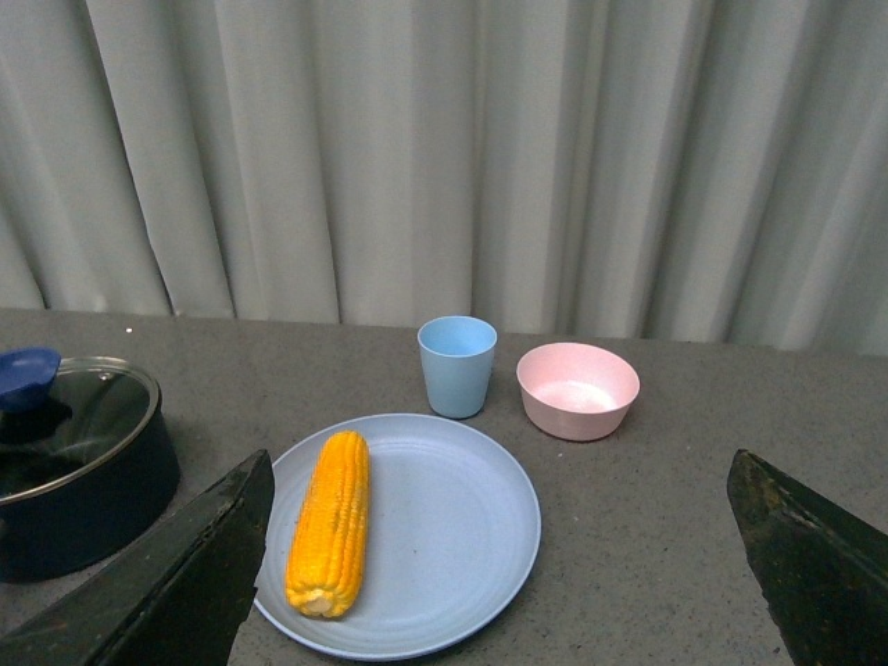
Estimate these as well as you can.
The left/right displacement of the corn @ <332, 521> relative to the tool tip is 0.09m left.
In the left-right direction, the plate @ <444, 526> is displaced from the claw by 0.01m left.
From where the picture was taken, the corn @ <332, 521> is about 0.38m away.
